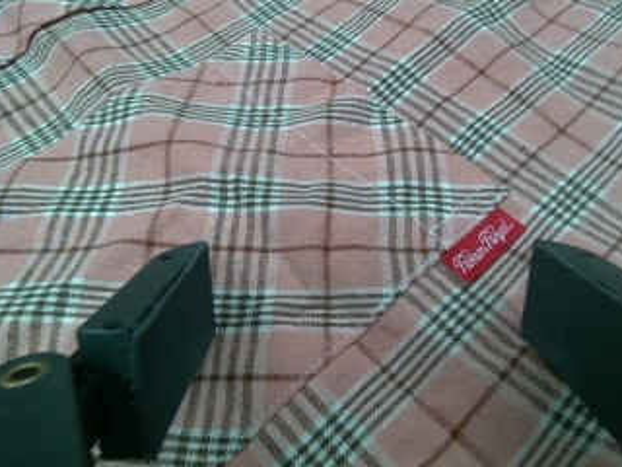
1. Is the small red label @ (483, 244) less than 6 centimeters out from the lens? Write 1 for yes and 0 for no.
0
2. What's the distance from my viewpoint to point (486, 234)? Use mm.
109 millimeters
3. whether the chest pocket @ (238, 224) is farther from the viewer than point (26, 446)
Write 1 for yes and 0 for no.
1
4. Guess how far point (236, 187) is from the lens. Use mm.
116 millimeters
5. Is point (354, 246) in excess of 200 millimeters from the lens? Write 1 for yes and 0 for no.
0
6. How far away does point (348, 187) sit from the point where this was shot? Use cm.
11.6 centimeters
